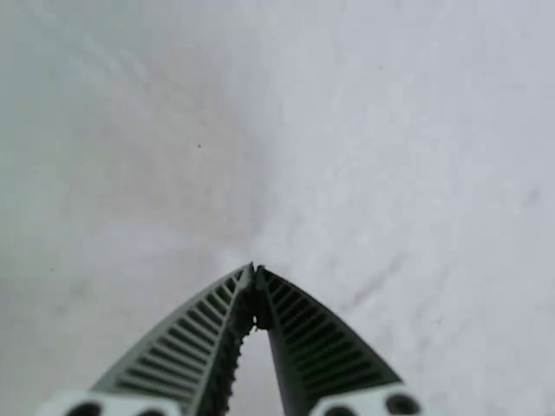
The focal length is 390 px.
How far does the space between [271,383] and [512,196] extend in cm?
10.9

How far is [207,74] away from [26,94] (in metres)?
0.057

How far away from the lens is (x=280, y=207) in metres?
0.134

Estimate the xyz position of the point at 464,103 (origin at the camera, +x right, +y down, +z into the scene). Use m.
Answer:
(0.064, -0.036, 0.134)

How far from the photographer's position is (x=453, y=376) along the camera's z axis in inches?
5.82

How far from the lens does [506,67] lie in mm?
134

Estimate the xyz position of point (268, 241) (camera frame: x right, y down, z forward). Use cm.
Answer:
(-0.3, 1.1, 13.5)

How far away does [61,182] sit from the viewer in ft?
0.419

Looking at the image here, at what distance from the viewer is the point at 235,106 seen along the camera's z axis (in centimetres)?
12.9

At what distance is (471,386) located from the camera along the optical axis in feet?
0.489

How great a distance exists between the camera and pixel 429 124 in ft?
0.441

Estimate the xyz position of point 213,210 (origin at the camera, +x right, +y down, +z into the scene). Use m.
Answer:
(-0.022, 0.000, 0.132)

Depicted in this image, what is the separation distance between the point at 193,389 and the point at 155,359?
1.2 centimetres

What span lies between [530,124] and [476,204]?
0.109 feet

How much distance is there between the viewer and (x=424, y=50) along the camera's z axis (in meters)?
0.131

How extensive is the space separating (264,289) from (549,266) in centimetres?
10.9

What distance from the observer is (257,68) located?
12.8cm
